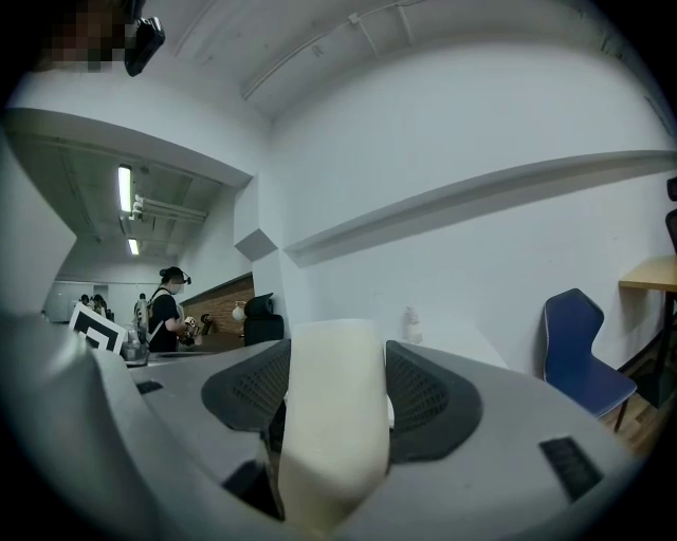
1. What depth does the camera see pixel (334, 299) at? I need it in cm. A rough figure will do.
Roughly 99 cm from the viewpoint.
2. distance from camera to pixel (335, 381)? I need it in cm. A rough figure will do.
8 cm or so.
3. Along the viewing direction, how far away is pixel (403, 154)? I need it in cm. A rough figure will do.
Somewhere near 65 cm.
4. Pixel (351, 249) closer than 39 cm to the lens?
no
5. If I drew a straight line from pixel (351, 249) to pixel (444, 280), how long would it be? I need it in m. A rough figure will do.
Somewhere around 0.53 m.
